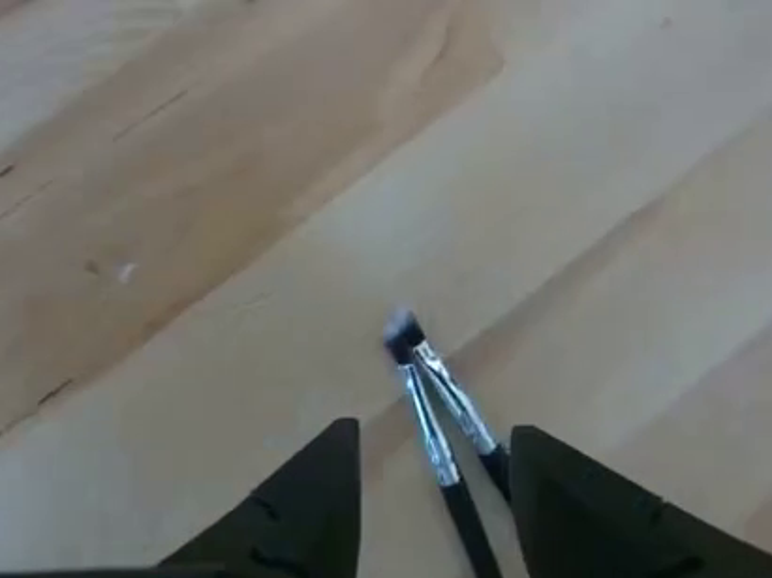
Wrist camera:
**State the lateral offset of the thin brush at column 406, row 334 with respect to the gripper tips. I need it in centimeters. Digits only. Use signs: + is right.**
-0.6

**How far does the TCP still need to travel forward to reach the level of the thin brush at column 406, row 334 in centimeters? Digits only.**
3.3

